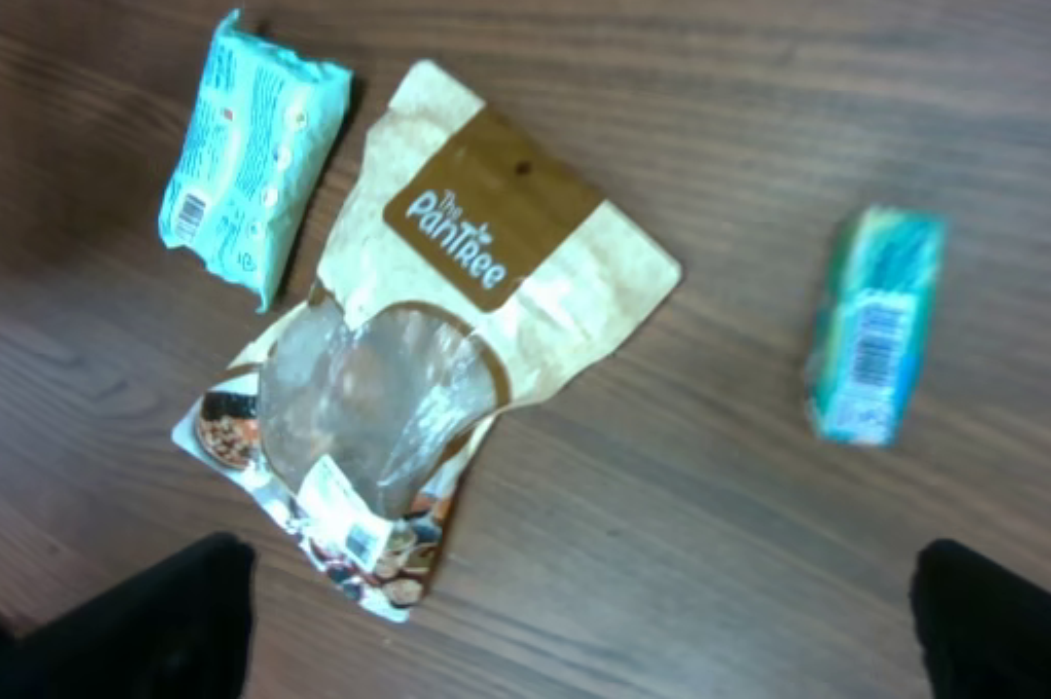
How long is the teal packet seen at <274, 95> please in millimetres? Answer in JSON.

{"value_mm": 116}

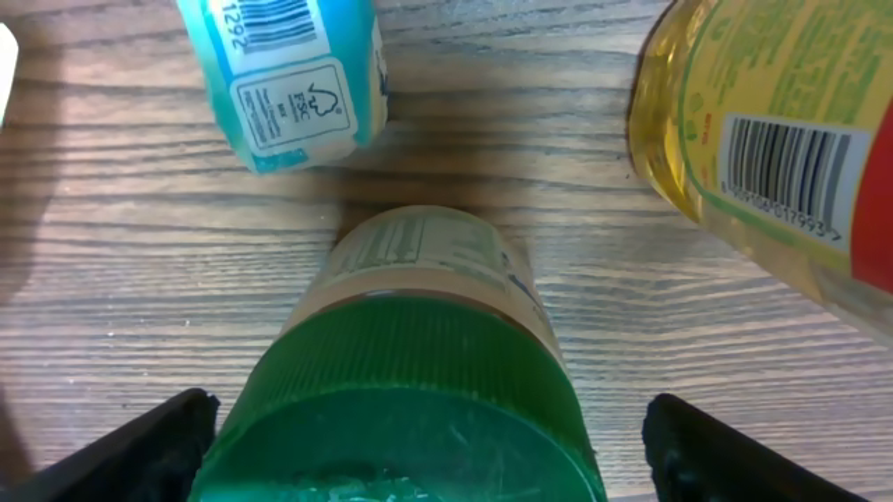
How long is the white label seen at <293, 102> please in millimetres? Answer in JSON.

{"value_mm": 19}

